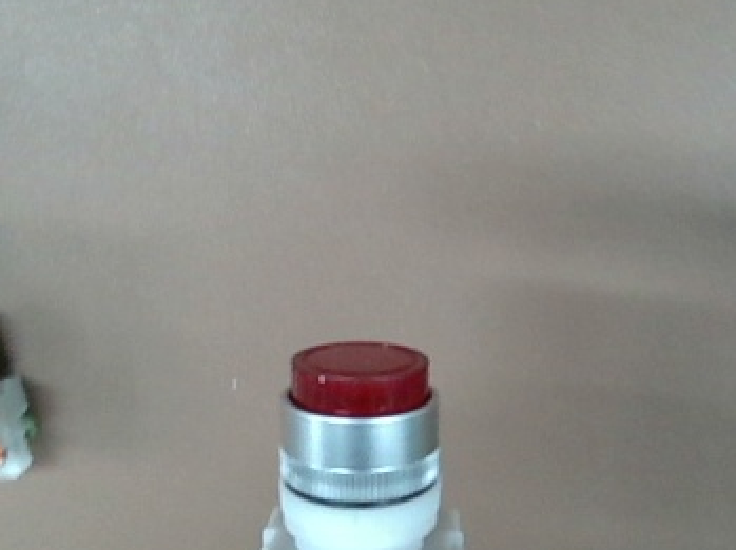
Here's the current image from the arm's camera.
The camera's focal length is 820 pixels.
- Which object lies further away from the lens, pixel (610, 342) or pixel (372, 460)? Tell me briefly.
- Ranking pixel (610, 342) and pixel (372, 460) by depth, the farther comes out as pixel (610, 342).
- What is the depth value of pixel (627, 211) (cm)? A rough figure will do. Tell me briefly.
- Relative to the camera, pixel (627, 211) sits at a depth of 29 cm.
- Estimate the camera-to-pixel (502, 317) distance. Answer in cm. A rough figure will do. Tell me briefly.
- Looking through the camera, pixel (502, 317) is about 30 cm away.
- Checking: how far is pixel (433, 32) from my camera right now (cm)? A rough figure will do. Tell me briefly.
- The range from the camera to pixel (433, 32) is 29 cm.
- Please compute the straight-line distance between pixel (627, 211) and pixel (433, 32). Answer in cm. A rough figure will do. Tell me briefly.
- A straight line from pixel (627, 211) to pixel (433, 32) would be 9 cm long.
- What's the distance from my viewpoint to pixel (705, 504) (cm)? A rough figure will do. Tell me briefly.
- The range from the camera to pixel (705, 504) is 31 cm.
